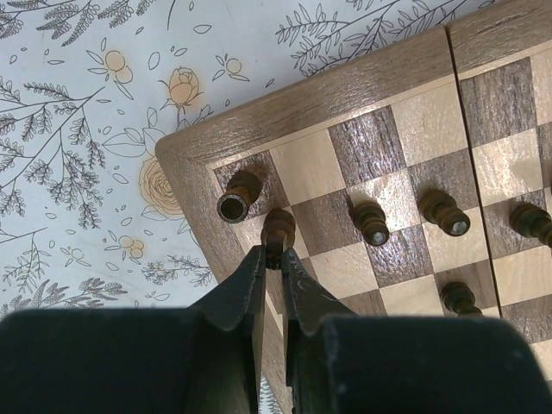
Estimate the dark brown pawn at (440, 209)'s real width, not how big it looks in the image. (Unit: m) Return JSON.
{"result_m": 0.014}
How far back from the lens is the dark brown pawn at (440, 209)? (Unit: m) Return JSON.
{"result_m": 0.151}
